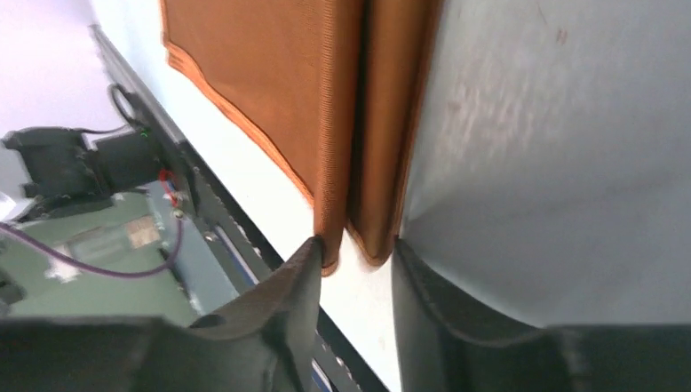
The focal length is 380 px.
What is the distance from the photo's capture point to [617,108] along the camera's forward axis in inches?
2.84

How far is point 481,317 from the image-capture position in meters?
0.075

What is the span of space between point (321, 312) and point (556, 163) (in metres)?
0.195

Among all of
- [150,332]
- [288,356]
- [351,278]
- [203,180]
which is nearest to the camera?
[150,332]

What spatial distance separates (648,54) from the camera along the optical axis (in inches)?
2.56

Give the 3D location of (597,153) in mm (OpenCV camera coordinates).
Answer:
(53, -9, 78)

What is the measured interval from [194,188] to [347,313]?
26.8 cm

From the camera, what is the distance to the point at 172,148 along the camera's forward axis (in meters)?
0.409

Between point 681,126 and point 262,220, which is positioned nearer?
point 681,126

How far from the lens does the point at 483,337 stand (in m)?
0.038

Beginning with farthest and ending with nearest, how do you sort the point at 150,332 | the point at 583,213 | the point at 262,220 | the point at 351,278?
1. the point at 262,220
2. the point at 351,278
3. the point at 583,213
4. the point at 150,332

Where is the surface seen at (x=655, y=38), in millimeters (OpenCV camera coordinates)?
(53, -27, 64)

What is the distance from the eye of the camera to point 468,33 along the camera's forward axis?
9.2cm

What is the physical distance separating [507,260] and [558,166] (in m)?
0.034

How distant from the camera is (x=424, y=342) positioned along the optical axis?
6.4cm

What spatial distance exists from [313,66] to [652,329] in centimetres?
13.6

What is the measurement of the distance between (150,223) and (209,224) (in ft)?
1.575

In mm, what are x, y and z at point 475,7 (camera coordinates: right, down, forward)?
(30, -44, 88)

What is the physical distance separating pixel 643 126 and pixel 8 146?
467mm

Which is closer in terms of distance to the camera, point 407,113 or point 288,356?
point 288,356

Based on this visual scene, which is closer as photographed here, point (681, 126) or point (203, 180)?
point (681, 126)

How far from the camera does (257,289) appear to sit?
95 mm

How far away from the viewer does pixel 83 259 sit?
2.411 ft
